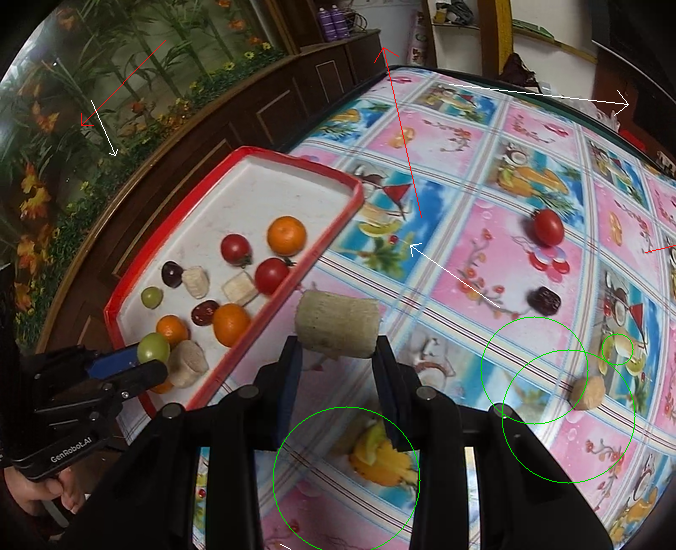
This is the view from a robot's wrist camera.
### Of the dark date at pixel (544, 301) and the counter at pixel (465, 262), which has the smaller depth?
The dark date

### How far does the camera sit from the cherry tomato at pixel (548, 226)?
0.164 metres

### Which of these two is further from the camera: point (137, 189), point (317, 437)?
Point (137, 189)

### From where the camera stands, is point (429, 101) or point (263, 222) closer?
Point (263, 222)

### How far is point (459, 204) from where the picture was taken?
0.225 metres

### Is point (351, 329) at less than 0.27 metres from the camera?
Yes

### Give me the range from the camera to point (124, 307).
0.260 metres

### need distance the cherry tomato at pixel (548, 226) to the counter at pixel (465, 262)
0.087 metres

